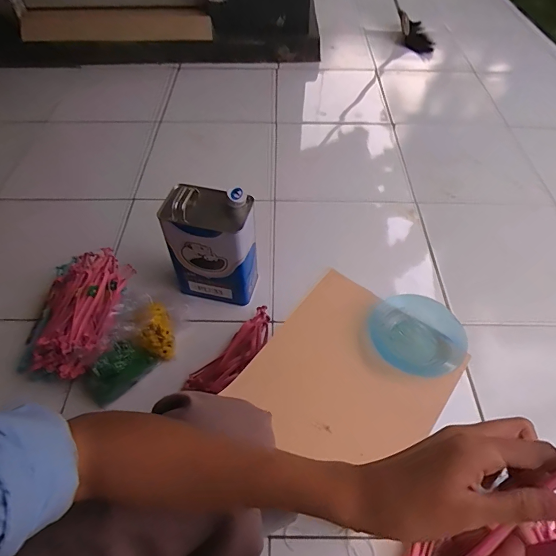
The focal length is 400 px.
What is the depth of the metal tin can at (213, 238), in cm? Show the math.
Edge pixels: (207, 187), (207, 299)
Physical size: about 23.5 cm
Size in pixels = 299 - 187 = 112 px
Distance = focal length * physical size / size in pixels = 400 * 23.5 / 112 = 83.9 cm
